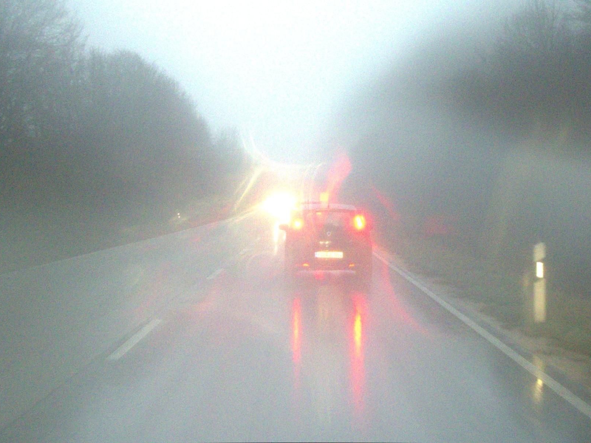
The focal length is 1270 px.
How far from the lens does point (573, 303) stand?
50.4 feet

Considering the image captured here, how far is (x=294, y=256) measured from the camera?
899 inches

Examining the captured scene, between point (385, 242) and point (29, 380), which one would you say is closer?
point (29, 380)

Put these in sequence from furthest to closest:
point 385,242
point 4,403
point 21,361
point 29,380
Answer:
point 385,242 → point 21,361 → point 29,380 → point 4,403

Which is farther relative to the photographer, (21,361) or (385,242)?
(385,242)

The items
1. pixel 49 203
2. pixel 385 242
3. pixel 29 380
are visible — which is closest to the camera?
pixel 29 380

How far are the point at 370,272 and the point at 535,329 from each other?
8.01 m

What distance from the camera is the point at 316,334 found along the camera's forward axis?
2289 centimetres

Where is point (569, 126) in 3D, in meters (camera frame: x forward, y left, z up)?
(42.37, -9.18, 3.16)

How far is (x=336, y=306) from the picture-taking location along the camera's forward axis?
2293 centimetres

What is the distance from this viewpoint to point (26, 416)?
8.99m

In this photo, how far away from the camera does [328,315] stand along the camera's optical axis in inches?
900

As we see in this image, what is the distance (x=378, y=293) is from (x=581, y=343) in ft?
32.2

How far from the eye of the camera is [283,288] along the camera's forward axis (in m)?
22.8

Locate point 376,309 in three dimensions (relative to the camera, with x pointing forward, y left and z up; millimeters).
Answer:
(22916, -1472, -1594)

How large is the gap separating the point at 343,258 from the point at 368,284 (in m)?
0.65

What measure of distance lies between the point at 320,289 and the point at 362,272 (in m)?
0.82

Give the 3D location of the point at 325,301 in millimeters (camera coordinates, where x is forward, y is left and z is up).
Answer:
(22799, -536, -1421)

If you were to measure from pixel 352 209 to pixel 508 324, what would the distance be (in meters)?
7.60

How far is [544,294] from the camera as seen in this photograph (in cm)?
1538

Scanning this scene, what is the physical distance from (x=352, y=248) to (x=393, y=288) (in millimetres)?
1029

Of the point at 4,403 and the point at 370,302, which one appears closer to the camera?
the point at 4,403

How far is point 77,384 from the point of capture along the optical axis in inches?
406
